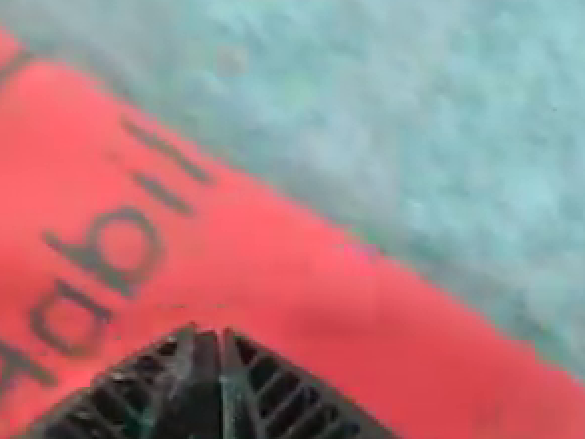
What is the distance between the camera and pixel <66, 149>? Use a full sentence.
Measured from the camera, pixel <66, 149> is 15.3 centimetres away.

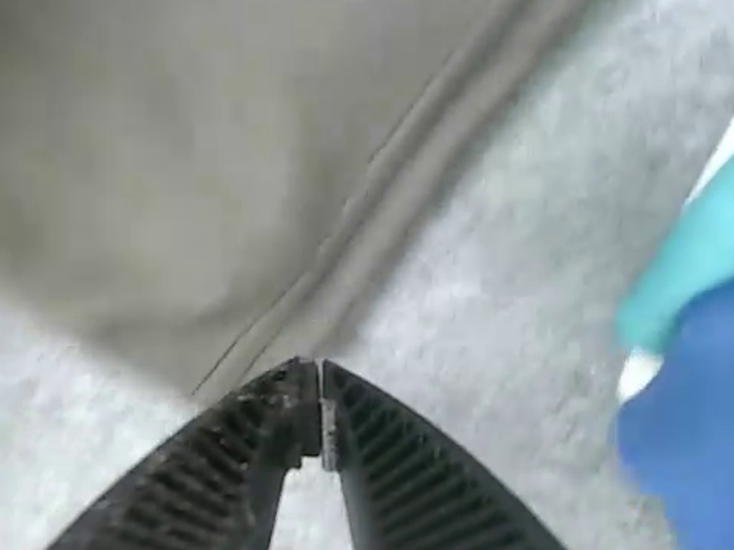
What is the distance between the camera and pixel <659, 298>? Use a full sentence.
Measured from the camera, pixel <659, 298> is 14.7 centimetres away.

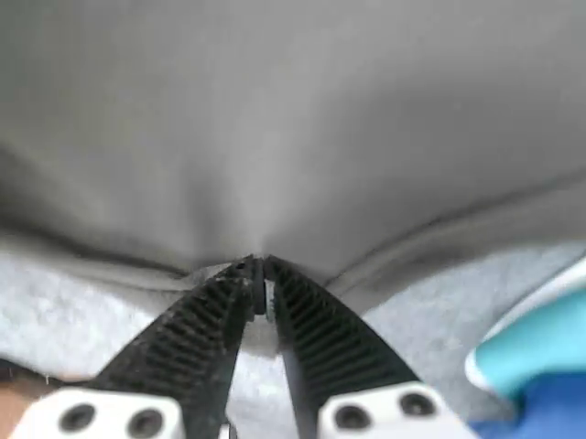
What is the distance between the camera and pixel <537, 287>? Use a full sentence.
Measured from the camera, pixel <537, 287> is 13.9 centimetres away.

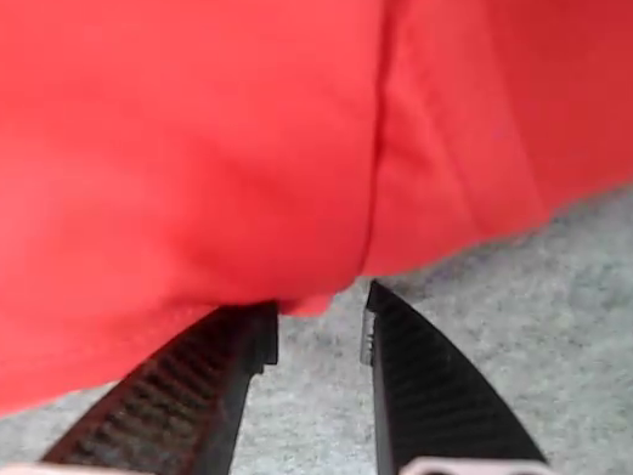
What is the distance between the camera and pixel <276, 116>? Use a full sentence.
Measured from the camera, pixel <276, 116> is 9.6 centimetres away.

